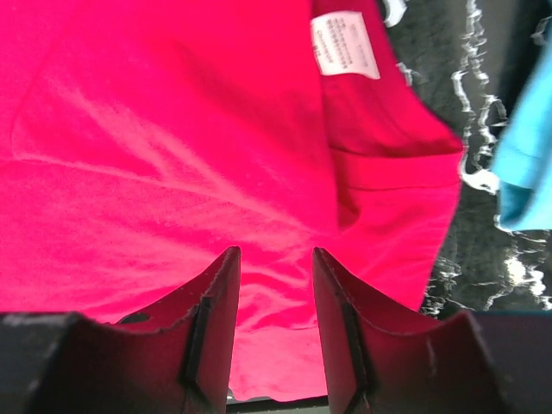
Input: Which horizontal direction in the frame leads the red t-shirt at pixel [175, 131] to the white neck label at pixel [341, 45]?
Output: right
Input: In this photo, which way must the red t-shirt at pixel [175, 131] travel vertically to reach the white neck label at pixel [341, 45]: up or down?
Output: up
